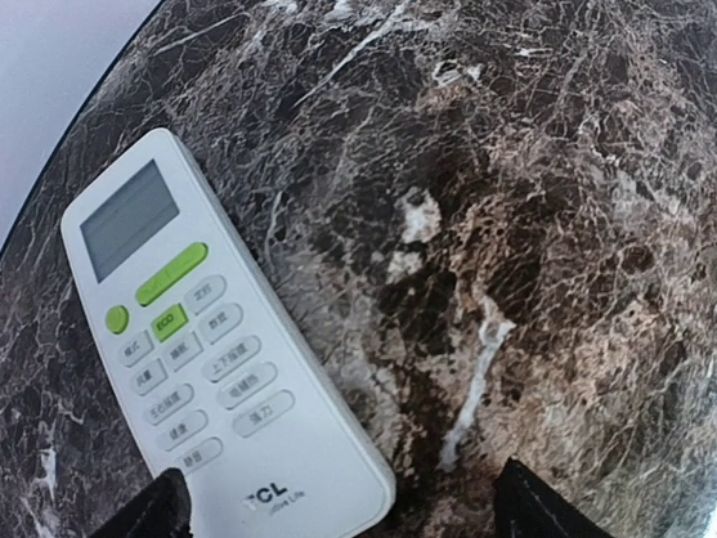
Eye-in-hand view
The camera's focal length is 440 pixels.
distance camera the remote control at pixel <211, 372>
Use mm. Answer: Approximately 104mm.
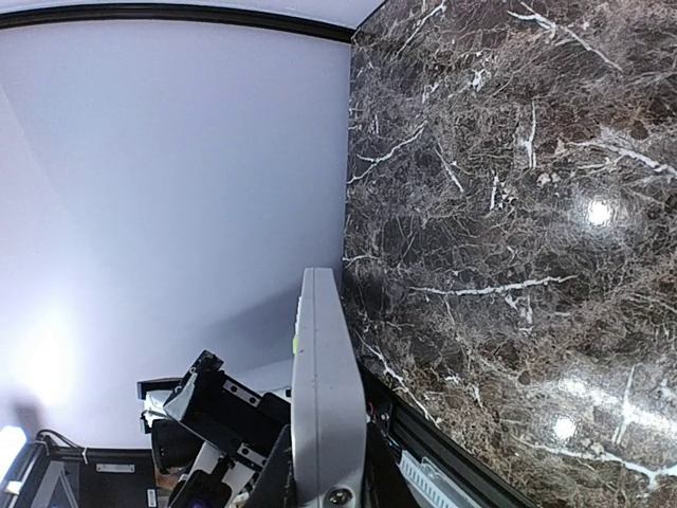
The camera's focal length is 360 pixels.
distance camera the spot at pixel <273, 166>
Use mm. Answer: Approximately 750mm.
